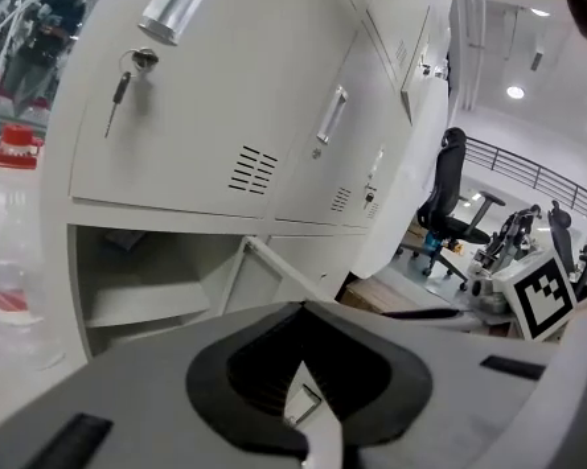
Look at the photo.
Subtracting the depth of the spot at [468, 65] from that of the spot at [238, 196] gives -2.481 metres.
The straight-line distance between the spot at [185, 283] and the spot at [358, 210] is 0.536 metres.
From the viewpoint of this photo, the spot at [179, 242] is 0.512 metres away.
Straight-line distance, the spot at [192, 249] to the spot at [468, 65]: 6.510 metres.
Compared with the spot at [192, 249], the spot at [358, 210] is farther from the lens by 0.141 metres.
